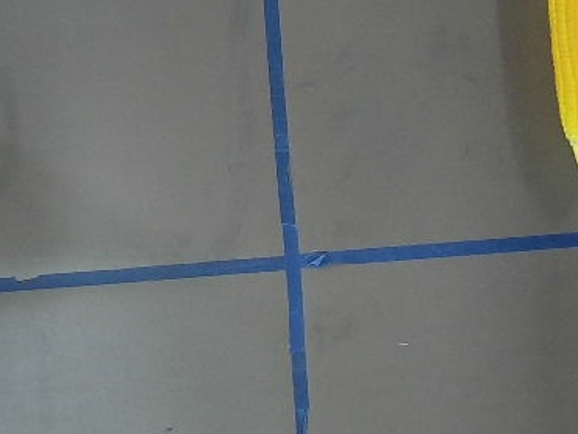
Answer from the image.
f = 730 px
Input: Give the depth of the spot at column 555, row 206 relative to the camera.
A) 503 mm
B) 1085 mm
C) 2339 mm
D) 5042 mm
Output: A
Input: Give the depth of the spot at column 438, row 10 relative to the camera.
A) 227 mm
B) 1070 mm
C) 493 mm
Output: C
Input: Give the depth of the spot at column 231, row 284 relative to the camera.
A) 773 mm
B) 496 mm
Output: B
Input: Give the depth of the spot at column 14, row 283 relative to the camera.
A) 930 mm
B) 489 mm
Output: B
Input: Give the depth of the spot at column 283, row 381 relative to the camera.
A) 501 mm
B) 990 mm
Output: A
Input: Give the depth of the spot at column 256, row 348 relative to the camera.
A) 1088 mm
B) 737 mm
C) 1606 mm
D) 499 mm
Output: D
